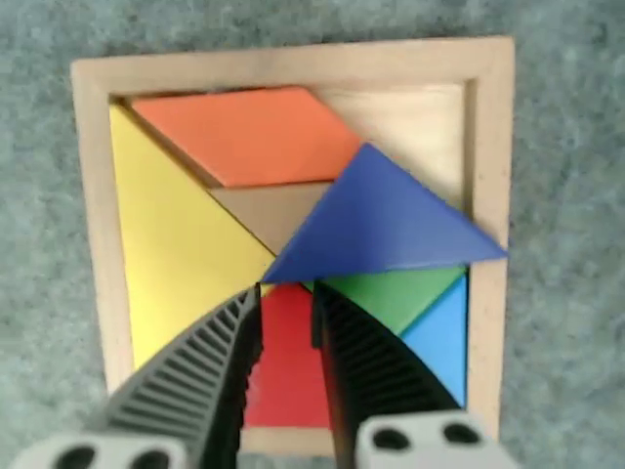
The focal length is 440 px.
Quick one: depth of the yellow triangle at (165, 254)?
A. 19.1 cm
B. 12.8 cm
B
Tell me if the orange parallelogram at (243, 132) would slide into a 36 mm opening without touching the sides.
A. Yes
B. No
A
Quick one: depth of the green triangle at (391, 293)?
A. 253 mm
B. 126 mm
B
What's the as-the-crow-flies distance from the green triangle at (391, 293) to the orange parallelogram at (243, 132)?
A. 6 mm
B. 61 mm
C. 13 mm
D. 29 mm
B
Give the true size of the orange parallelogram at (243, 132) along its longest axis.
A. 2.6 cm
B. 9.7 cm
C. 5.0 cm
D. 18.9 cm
C
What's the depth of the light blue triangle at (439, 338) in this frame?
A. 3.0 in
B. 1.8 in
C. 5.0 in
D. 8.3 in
C
